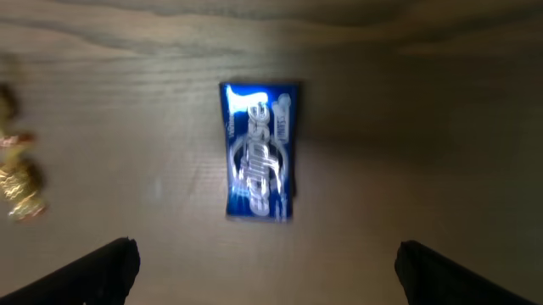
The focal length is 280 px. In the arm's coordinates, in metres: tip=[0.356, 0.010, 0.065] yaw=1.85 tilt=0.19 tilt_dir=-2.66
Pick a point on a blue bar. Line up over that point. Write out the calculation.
Blue bar: at (259, 152)
Spot straight below the gripper: (275, 180)
Offset right in the picture ≈ -0.009 m
Offset up in the picture ≈ 0.015 m
Picture right, in the arm's axes = (cos(yaw), sin(yaw)) = (cos(1.85), sin(1.85)) = (-0.276, 0.961)
Picture up, in the arm's axes = (-sin(yaw), cos(yaw)) = (-0.961, -0.276)
Move = offset right * picture right + offset up * picture up = -0.009 * (-0.276, 0.961) + 0.015 * (-0.961, -0.276) = (-0.012, -0.013) m
Target = tip + move = (0.356, 0.010) + (-0.012, -0.013) = (0.344, -0.003) m
Distance to move = sqrt((-0.012)^2 + (-0.013)^2) = 0.018 m
Lined up to begin with (within 0.02 m)? 0.018 < 0.02, so yes
